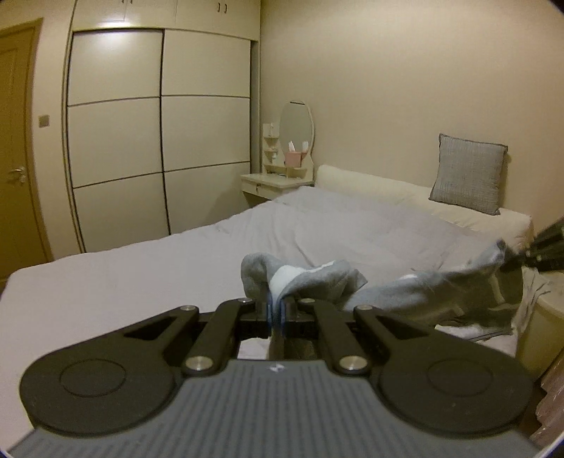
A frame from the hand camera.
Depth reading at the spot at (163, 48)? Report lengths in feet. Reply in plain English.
5.2 ft, roughly.
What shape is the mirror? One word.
Oval
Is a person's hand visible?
Yes, at the right edge.
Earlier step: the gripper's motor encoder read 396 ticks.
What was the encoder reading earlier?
396 ticks
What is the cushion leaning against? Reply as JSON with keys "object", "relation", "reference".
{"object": "cushion", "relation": "leaning against", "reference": "wall"}
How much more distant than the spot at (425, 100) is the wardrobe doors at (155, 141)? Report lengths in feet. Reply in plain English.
Depth difference is 1.7 ft.
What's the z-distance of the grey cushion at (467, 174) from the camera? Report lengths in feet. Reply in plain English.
It's roughly 3.7 ft from the lens.
